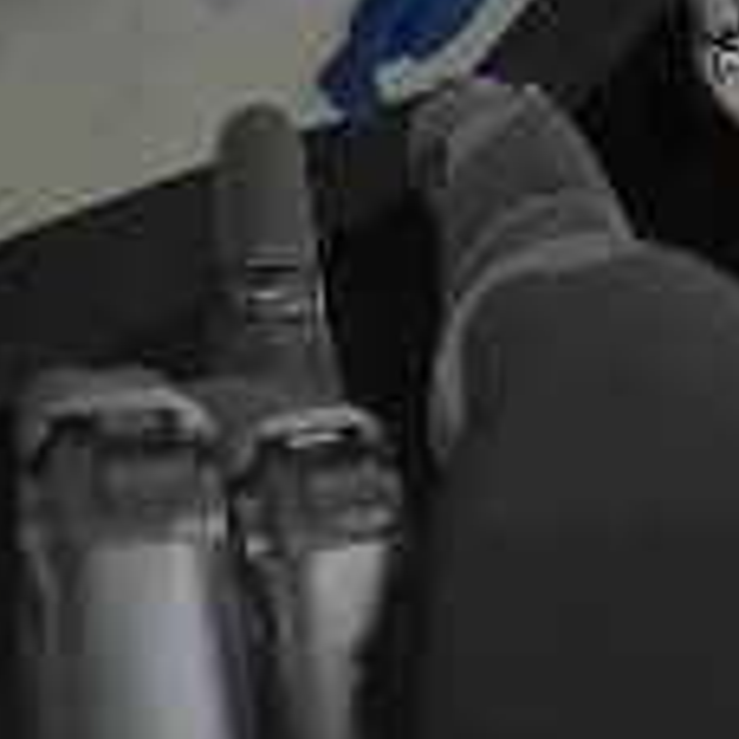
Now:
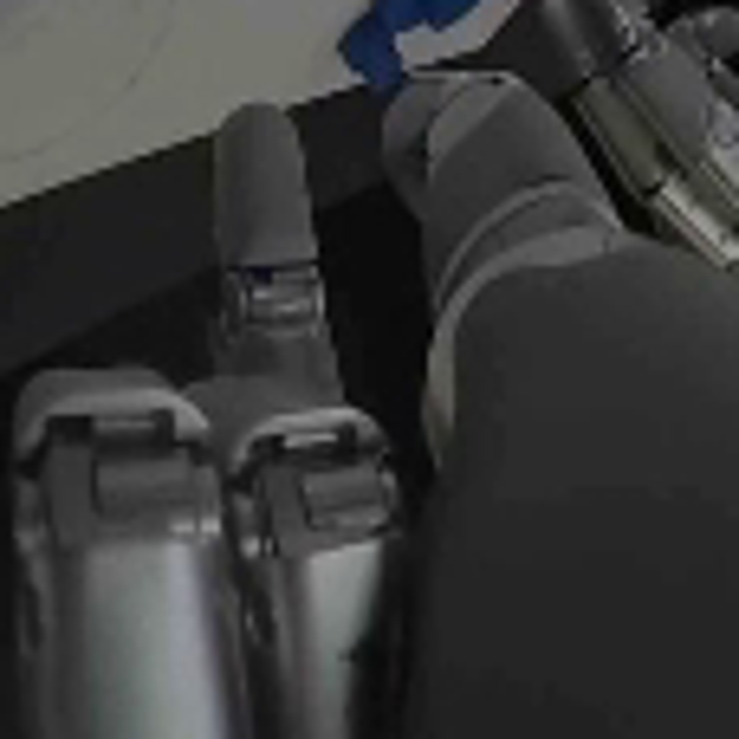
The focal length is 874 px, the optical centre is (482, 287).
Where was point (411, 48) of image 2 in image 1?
[393, 81]
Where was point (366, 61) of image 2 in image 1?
[347, 95]
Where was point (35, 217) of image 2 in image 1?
[13, 259]
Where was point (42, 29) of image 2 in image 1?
[11, 72]
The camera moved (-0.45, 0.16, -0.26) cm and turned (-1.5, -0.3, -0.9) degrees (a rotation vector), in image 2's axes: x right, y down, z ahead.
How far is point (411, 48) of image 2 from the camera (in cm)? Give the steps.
Same point in image 1: (393, 81)
Lens distortion: too large to triangulate
Depth by eye ~ 38.2 cm
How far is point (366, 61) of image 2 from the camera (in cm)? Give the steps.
Same point in image 1: (347, 95)
Lens distortion: too large to triangulate
Depth by eye ~ 31.5 cm
